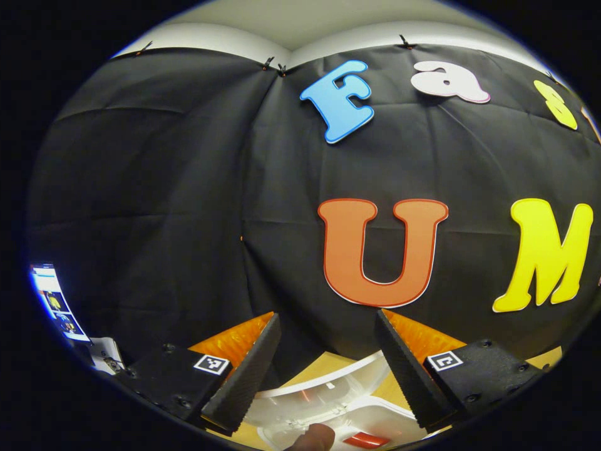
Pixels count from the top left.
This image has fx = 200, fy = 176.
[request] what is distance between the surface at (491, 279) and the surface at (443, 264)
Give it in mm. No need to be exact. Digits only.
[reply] 128
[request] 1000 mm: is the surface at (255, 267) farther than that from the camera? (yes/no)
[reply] No.
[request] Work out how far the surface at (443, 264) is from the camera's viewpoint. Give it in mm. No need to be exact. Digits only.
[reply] 334
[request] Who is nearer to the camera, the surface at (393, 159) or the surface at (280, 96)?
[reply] surface at (393, 159)
